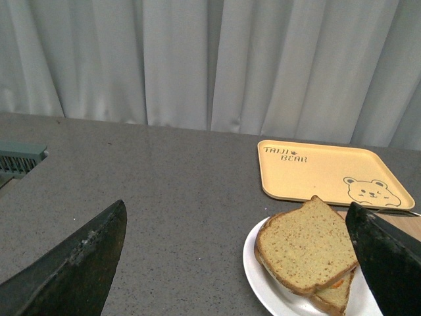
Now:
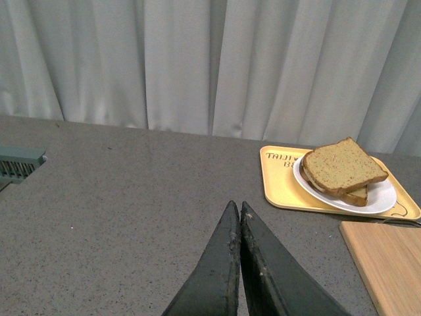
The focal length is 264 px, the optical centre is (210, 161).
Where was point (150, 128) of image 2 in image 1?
[150, 124]
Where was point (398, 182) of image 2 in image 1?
[393, 174]
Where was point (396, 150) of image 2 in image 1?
[391, 144]
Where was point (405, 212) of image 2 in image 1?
[399, 203]
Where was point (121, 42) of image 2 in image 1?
[120, 39]
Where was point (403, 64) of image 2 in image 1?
[397, 58]
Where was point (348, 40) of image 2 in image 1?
[343, 35]
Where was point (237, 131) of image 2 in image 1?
[235, 127]
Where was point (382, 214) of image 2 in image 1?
[376, 204]
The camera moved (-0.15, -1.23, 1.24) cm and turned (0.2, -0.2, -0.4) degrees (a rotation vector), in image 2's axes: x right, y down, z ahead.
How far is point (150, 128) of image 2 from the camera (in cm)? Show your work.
In image 1: (150, 124)
Lens distortion: small
With the camera's turn undone = (150, 124) rotated by (-0.2, 0.2, 0.4) degrees = (151, 125)
Parallax in y = 125 − 128 = -3 px, too small to triangulate
Depth ≈ 76.4 cm
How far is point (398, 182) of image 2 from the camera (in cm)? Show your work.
In image 1: (393, 174)
Lens distortion: small
With the camera's turn undone = (393, 174) rotated by (-0.2, 0.2, 0.4) degrees = (394, 176)
Parallax in y = 176 − 182 = -6 px, too small to triangulate
Depth ≈ 62.0 cm
